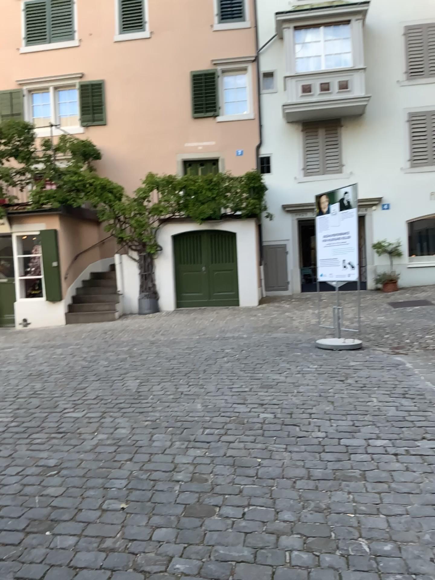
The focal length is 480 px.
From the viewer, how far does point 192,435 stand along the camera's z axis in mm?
3633

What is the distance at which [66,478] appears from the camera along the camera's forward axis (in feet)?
9.84

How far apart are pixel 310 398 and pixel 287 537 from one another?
2156 millimetres

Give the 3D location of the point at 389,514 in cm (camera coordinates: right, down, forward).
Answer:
(88, 118, 246)

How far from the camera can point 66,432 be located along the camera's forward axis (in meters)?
3.80

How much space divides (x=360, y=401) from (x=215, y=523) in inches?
87.2

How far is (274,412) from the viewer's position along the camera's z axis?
407cm

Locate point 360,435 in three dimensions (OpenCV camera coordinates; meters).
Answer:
(1.04, 1.10, 3.50)

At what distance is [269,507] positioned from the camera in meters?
2.56

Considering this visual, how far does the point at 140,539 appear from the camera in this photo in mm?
2334

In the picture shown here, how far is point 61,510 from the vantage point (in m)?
2.62

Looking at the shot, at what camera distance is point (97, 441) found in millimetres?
3574

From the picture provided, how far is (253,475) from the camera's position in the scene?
2.93 meters

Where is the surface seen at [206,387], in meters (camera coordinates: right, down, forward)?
(-0.11, 1.06, 4.92)
